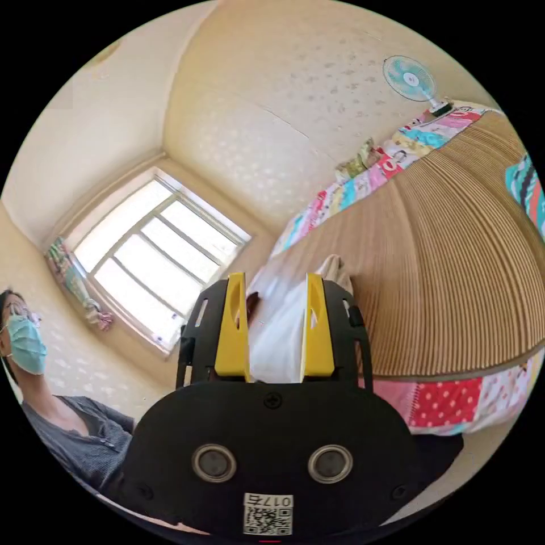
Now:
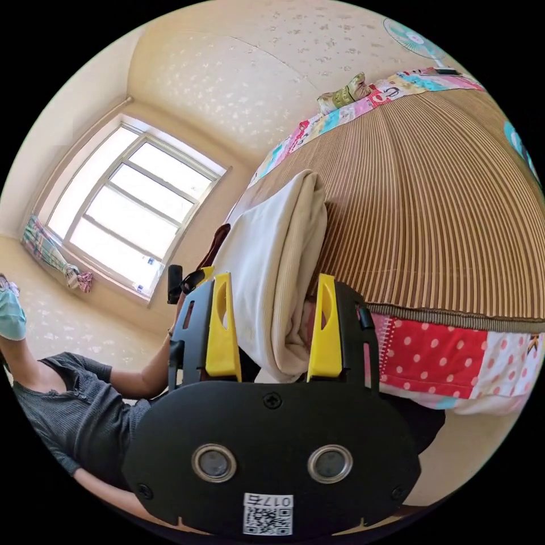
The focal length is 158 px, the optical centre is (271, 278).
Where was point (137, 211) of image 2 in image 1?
[164, 265]
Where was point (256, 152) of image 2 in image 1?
[279, 221]
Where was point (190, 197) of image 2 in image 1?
[216, 259]
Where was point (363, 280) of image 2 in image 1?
[396, 359]
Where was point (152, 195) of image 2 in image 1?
[181, 252]
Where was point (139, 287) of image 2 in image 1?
[159, 338]
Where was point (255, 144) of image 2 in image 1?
[277, 213]
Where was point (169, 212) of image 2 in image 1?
[195, 270]
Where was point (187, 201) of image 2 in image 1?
[213, 262]
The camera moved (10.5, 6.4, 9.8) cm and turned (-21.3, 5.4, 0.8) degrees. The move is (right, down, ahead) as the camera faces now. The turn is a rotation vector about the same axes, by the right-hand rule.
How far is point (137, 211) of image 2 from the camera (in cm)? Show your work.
In image 1: (164, 265)
Lens distortion: too large to triangulate
Estimated depth ≈ 195.5 cm
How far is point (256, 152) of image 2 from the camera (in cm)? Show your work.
In image 1: (279, 221)
Lens distortion: too large to triangulate
Estimated depth ≈ 205.9 cm
